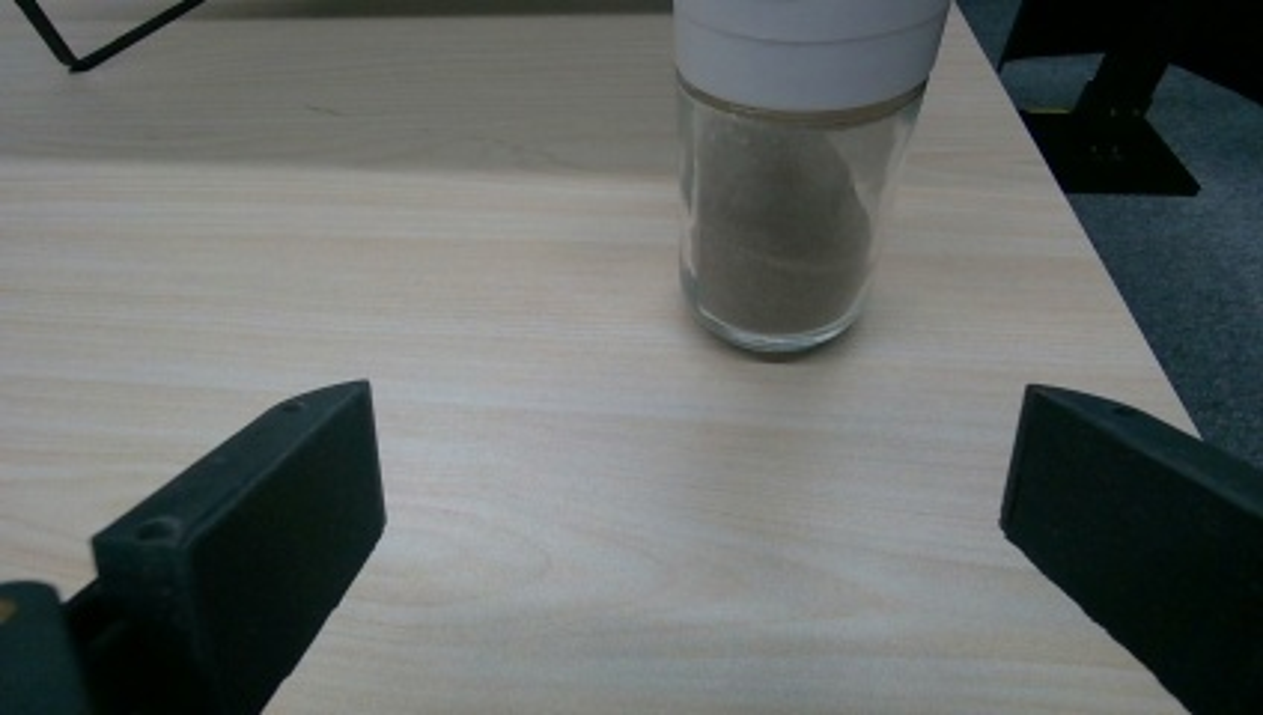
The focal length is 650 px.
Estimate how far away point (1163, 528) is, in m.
0.068
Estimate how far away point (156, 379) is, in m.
0.189
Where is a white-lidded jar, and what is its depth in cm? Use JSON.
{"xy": [805, 70], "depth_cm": 12.4}
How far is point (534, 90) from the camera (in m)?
0.308
